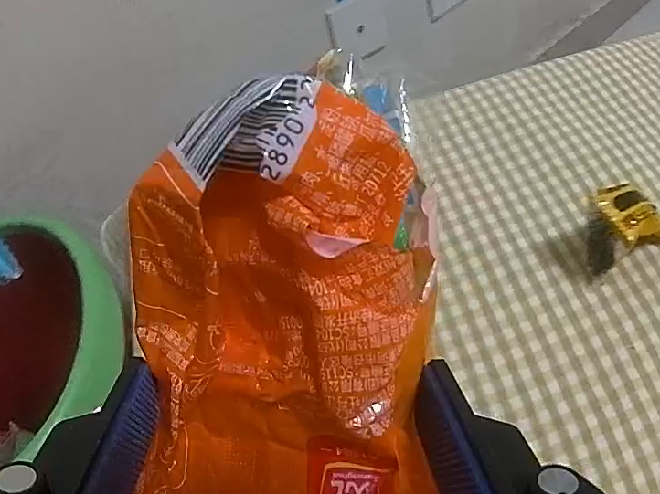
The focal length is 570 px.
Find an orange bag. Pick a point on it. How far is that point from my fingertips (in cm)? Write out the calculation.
Where the fingertips would meet: pixel (288, 392), depth: about 12.9 cm
Orange bag: pixel (285, 317), depth: about 10.3 cm
Forward = object depth - fingertip depth = 10.3 - 12.9 = -2.6 cm
Right of the fingertips: about -0.1 cm
Down from the fingertips: about -2.2 cm
Total distance = sqrt(forward^2 + right^2 + down^2) = sqrt((-2.6)^2 + (-0.1)^2 + (-2.2)^2) = 3.4 cm
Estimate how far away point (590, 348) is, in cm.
24.9
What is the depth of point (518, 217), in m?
0.313
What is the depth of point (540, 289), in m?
0.279
